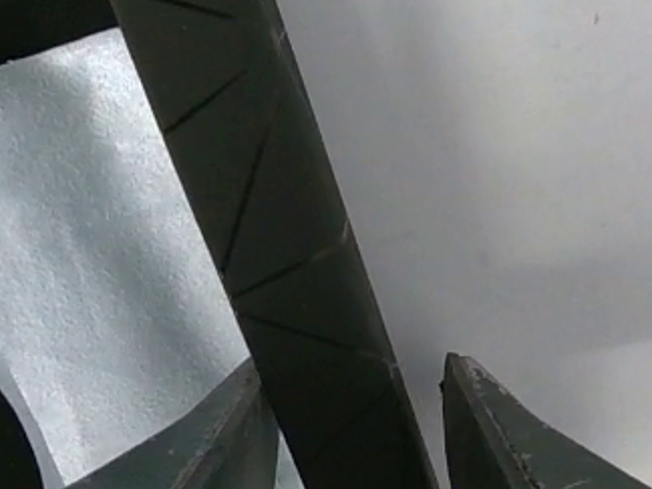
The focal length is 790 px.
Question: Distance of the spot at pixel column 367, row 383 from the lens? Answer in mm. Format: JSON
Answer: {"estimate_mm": 125}

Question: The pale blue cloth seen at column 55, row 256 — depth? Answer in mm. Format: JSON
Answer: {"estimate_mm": 145}

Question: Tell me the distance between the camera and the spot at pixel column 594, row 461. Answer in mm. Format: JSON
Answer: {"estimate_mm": 90}

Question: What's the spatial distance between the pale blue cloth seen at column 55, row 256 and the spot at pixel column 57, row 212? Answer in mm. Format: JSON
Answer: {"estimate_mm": 8}

